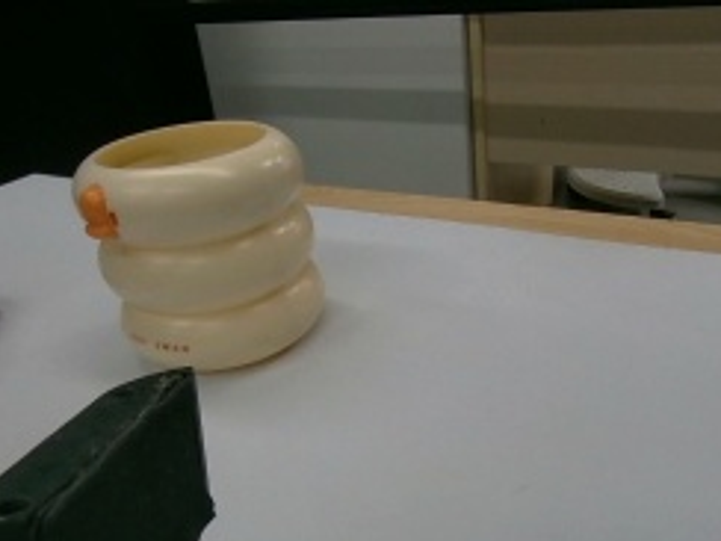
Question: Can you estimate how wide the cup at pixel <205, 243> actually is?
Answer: About 94 millimetres across.

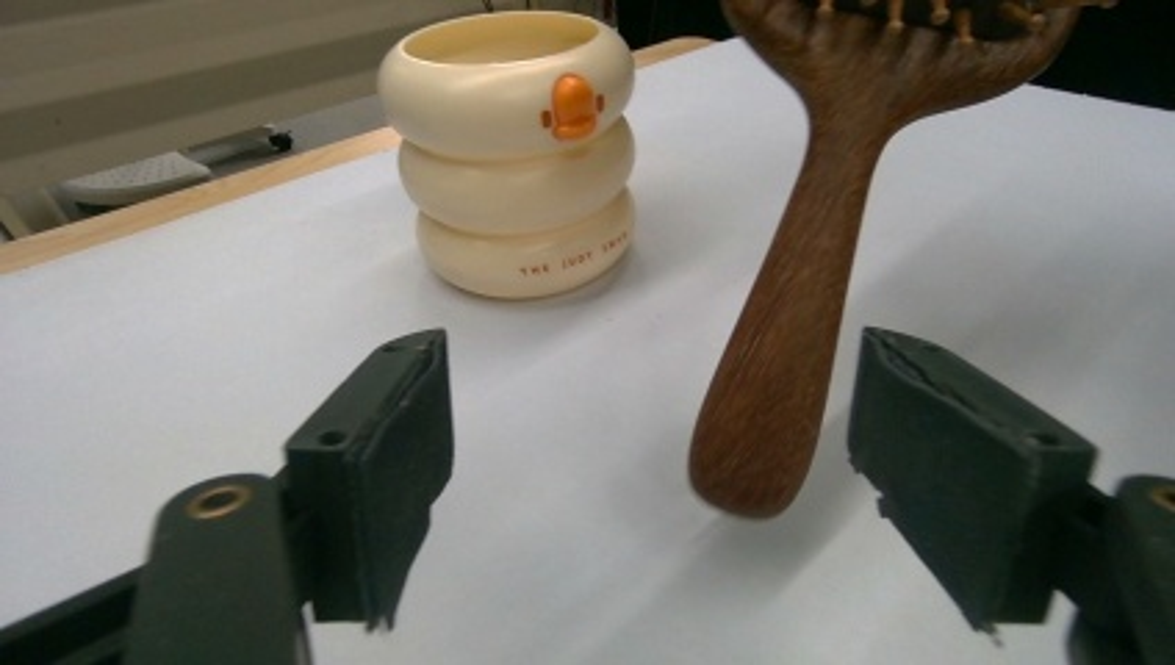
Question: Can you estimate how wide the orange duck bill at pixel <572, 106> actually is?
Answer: About 17 millimetres across.

